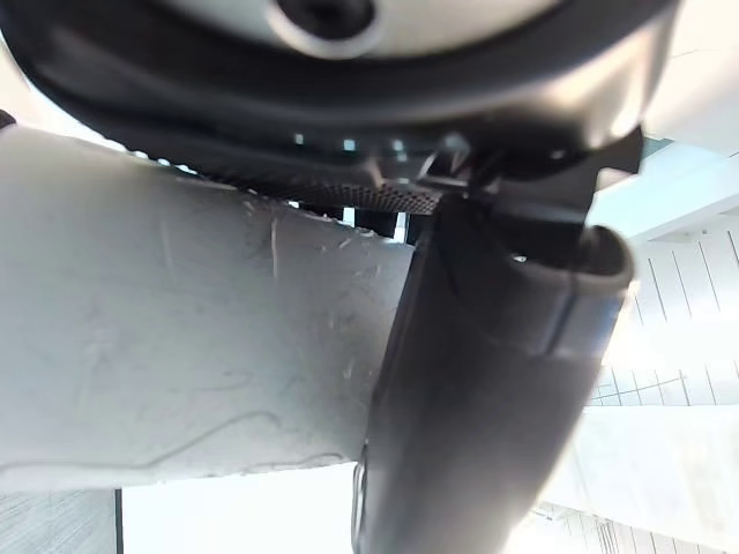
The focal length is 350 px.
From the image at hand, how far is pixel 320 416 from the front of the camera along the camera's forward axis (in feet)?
0.26

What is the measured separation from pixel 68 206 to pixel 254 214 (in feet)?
0.10

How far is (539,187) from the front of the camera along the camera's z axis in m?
0.05

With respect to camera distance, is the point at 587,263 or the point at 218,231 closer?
the point at 587,263

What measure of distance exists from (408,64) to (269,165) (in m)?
0.03

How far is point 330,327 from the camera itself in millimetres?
83

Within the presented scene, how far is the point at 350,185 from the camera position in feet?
0.21

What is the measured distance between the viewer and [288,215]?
79 mm

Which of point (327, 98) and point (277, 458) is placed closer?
point (327, 98)

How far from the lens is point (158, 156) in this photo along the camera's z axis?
60 millimetres

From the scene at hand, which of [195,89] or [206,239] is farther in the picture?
[206,239]

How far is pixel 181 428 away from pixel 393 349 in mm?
42

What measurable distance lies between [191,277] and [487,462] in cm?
6.5

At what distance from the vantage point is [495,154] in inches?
2.04

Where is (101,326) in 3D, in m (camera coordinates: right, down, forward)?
(-0.050, 0.006, 0.062)

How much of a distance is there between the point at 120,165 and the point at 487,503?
0.09m

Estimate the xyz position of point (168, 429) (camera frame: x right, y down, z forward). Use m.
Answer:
(-0.040, 0.025, 0.064)

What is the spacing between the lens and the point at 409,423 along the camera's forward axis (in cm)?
6.3

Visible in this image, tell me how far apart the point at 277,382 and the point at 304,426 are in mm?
12

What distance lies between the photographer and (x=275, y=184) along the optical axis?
0.07 m

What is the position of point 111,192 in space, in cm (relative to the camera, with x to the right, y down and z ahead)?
(-5.0, -1.8, 6.4)
